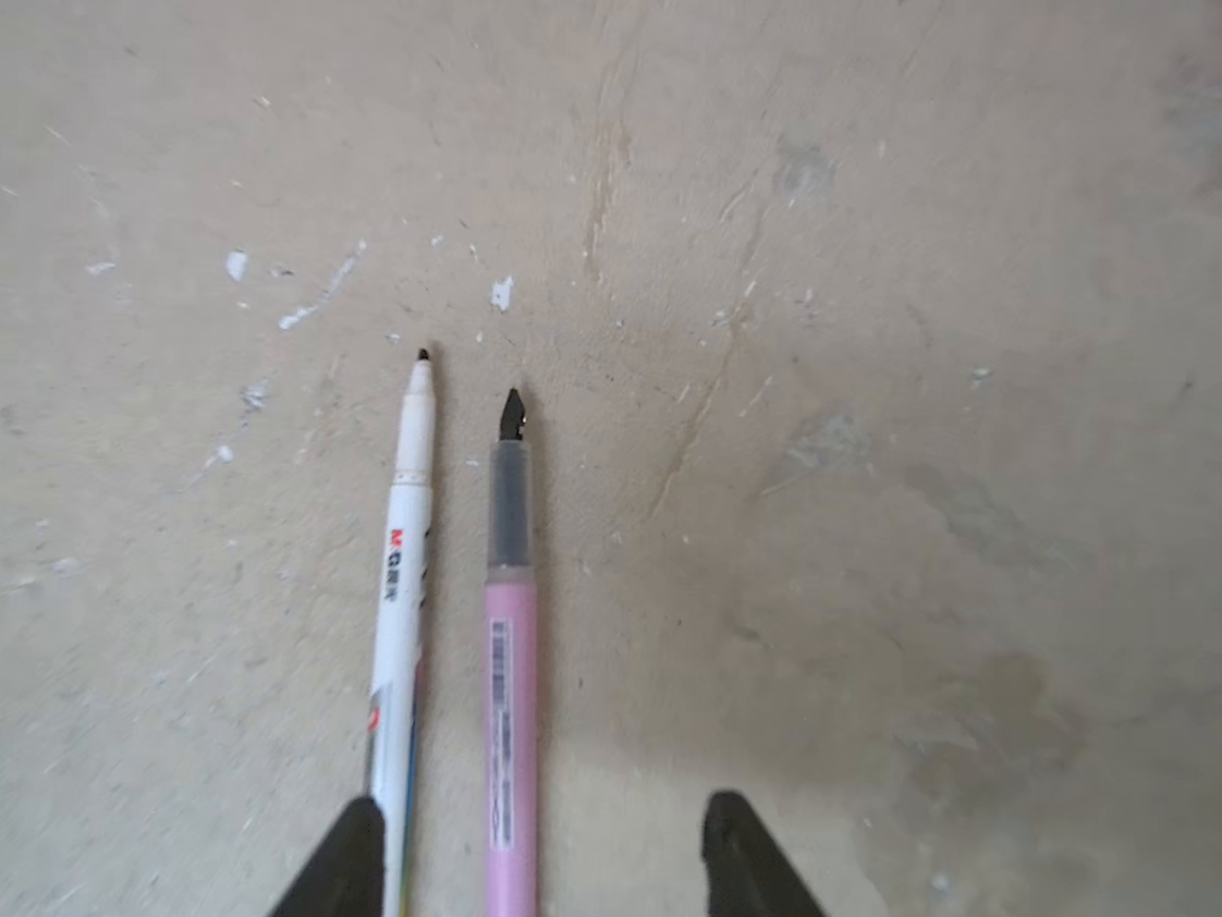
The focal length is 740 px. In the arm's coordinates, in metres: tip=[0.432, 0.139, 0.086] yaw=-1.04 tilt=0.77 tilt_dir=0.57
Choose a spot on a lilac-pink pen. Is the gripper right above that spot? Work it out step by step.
Lilac-pink pen: pixel (509, 745)
Spot straight below the gripper: (551, 771)
Gap right in the picture ~ -0.008 m
Gap up in the picture ~ 0.006 m
Picture right, in the arm's axes = (cos(yaw), sin(yaw)) = (cos(-1.04), sin(-1.04)) = (0.506, -0.862)
Picture up, in the arm's axes = (-sin(yaw), cos(yaw)) = (0.862, 0.506)
Move = gap right * picture right + gap up * picture up = -0.008 * (0.506, -0.862) + 0.006 * (0.862, 0.506) = (0.001, 0.010) m
New position = tip + move = (0.432, 0.139) + (0.001, 0.010) = (0.433, 0.149) m
Length of the move = sqrt(0.001**2 + 0.010**2) = 0.010 m
Lined up (within 0.02 m)? 0.010 < 0.02, so yes
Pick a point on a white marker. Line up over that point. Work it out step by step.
White marker: pixel (401, 610)
Spot straight below the gripper: (551, 771)
Gap right in the picture ~ -0.032 m
Gap up in the picture ~ 0.032 m
Picture right, in the arm's axes = (cos(yaw), sin(yaw)) = (cos(-1.04), sin(-1.04)) = (0.506, -0.862)
Picture up, in the arm's axes = (-sin(yaw), cos(yaw)) = (0.862, 0.506)
Move = gap right * picture right + gap up * picture up = -0.032 * (0.506, -0.862) + 0.032 * (0.862, 0.506) = (0.011, 0.044) m
New position = tip + move = (0.432, 0.139) + (0.011, 0.044) = (0.443, 0.183) m
Length of the move = sqrt(0.011**2 + 0.044**2) = 0.045 m
Already lined up (within 0.02 m)? 0.045 >= 0.02, so no
